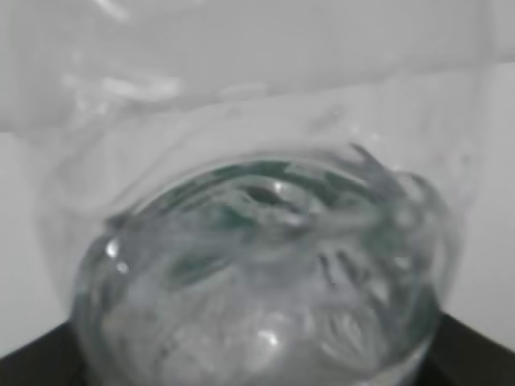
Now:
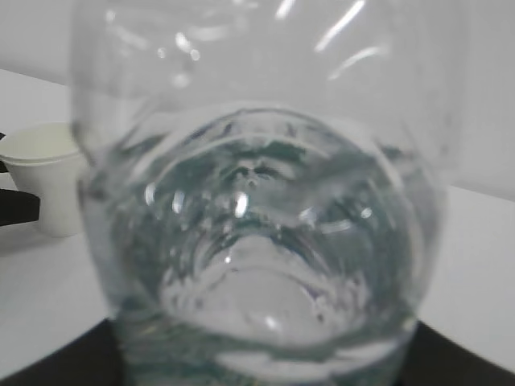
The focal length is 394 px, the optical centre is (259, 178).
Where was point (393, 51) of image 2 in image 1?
out of view
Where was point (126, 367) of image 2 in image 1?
on the gripper
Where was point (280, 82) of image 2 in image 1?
out of view
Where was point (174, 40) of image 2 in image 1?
out of view
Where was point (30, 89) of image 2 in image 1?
out of view
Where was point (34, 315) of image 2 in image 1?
out of view
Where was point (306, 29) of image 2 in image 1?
out of view
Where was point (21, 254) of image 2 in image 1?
out of view
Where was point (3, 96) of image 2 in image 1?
out of view
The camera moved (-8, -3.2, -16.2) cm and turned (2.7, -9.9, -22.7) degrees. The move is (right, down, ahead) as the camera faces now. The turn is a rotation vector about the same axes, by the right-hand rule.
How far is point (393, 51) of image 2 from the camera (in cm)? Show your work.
Same point in image 1: out of view, so can't triangulate
Depth by eye: about 33.9 cm
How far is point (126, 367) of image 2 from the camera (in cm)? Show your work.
Same point in image 1: it moves with the camera, so can't triangulate
Depth by eye: about 6.3 cm
